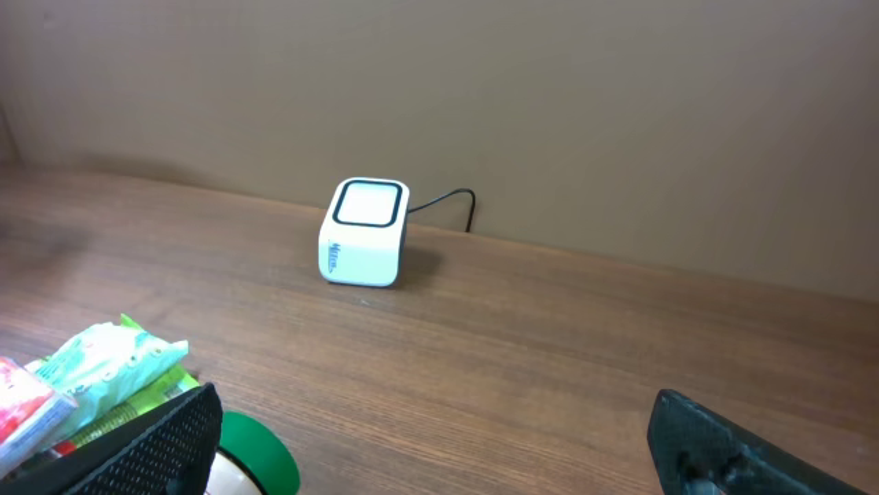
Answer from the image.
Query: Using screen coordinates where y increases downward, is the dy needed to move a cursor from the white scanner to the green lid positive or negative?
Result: Positive.
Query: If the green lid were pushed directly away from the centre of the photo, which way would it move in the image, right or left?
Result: Left.
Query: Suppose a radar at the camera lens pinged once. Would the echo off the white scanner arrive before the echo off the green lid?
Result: No.
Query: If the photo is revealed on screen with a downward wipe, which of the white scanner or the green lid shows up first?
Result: The white scanner.
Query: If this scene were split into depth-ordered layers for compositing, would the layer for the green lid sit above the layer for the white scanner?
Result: Yes.
